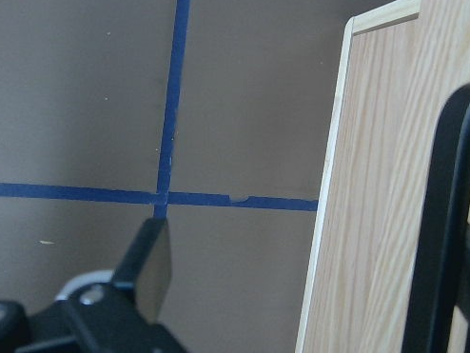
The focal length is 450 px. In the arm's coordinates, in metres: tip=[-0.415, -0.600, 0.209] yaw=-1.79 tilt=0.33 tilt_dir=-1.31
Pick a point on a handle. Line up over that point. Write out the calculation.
Handle: pixel (440, 220)
Spot straight below the gripper: (217, 158)
Gap right in the image ≈ 0.030 m
Gap up in the image ≈ 0.012 m (as if seen from straight overhead; perspective puts the point's pixel below the landing spot)
Image right, in the arm's axes = (cos(yaw), sin(yaw)) = (cos(-1.79), sin(-1.79)) = (-0.217, -0.976)
Image up, in the arm's axes = (-sin(yaw), cos(yaw)) = (0.976, -0.217)
Move = gap right · image right + gap up · image up = 0.030 · (-0.217, -0.976) + 0.012 · (0.976, -0.217) = (0.005, -0.032) m
Target = tip + move = (-0.415, -0.600) + (0.005, -0.032) = (-0.410, -0.632) m
Distance to move = √(0.005² + (-0.032)²) = 0.032 m
Already lined up (within 0.02 m)? 0.032 ≥ 0.02, so no
